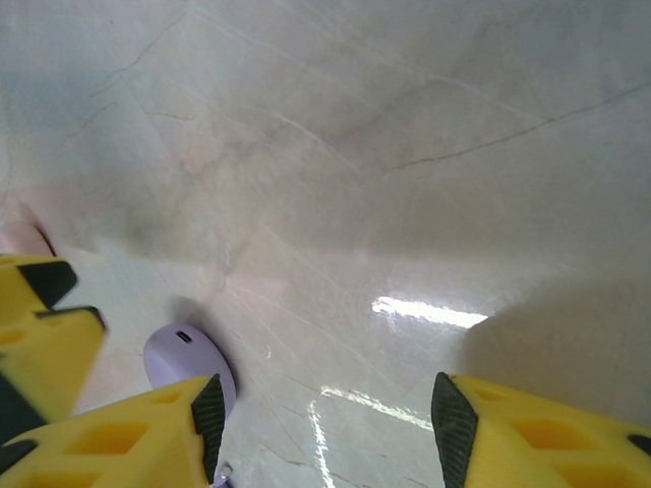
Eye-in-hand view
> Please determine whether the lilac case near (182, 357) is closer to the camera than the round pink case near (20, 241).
Yes
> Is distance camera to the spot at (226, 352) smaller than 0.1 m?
No
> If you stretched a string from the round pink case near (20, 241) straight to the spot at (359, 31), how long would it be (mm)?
Approximately 276 mm
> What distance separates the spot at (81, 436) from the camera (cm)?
Approximately 7 cm
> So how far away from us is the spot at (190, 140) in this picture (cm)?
Approximately 13 cm
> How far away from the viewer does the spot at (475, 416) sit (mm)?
Approximately 68 mm
